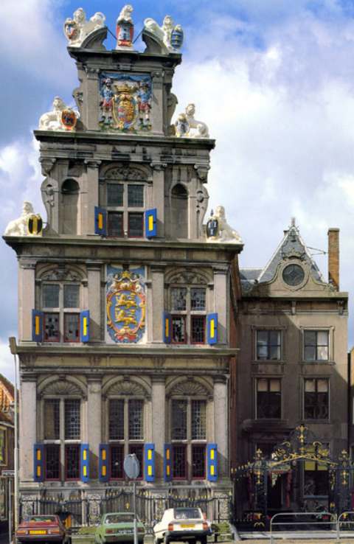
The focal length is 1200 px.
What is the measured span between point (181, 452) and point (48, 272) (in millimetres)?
9893

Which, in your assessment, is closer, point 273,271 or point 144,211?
point 144,211

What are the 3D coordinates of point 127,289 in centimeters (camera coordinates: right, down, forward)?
(-218, 77, 5338)

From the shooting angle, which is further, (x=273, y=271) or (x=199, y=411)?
(x=273, y=271)

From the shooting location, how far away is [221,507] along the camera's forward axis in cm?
5212

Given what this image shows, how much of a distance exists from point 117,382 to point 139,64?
1457cm

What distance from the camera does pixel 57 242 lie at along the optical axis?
173 feet

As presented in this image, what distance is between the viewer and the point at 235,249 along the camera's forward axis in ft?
177

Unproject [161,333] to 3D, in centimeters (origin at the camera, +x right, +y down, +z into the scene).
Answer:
(-67, 273, 5319)

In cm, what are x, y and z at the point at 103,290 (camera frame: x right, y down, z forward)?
(-325, 83, 5322)

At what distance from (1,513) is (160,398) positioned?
73.8 feet

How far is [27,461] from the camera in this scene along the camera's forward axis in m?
51.7

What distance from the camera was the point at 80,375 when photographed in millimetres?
52500

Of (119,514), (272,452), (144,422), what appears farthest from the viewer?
(272,452)

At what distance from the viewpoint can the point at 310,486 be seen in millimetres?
64625

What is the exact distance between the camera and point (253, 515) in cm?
5706

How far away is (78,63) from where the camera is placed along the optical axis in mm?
54875

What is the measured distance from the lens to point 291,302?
6738 cm

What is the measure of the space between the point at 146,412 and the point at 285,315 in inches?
669

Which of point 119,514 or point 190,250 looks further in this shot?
point 190,250

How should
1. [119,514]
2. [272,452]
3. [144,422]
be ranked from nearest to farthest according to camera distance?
[119,514]
[144,422]
[272,452]

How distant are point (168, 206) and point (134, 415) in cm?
953

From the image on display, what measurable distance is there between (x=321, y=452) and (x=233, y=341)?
990 cm
